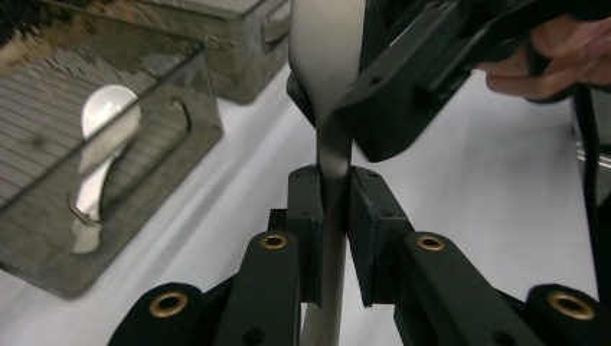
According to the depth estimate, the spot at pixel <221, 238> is 19.7 centimeters from the camera.
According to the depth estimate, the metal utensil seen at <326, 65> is 8.4 centimeters from the camera.
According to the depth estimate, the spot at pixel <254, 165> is 23.4 centimeters from the camera.
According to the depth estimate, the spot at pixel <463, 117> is 26.7 centimeters from the camera.
